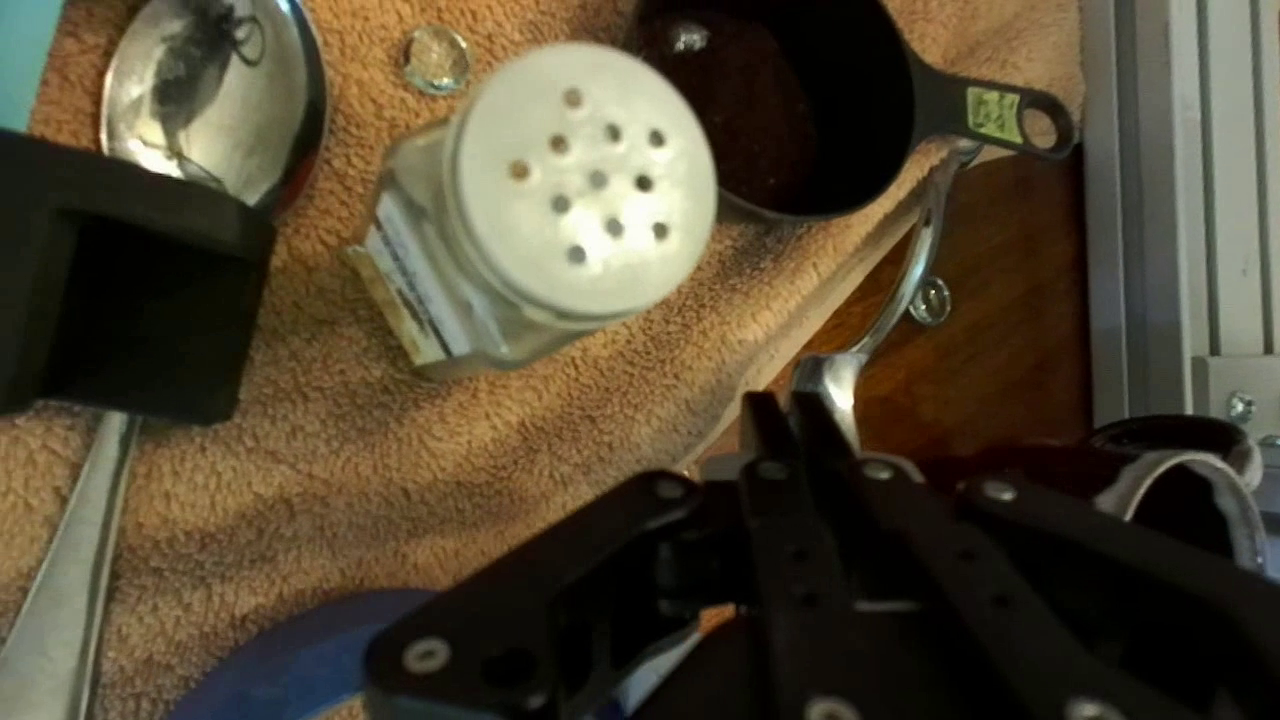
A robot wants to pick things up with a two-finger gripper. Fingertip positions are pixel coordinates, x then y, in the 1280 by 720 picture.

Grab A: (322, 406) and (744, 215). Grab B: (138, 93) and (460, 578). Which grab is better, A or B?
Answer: A

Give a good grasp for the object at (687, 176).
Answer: [[391, 58], [634, 359]]

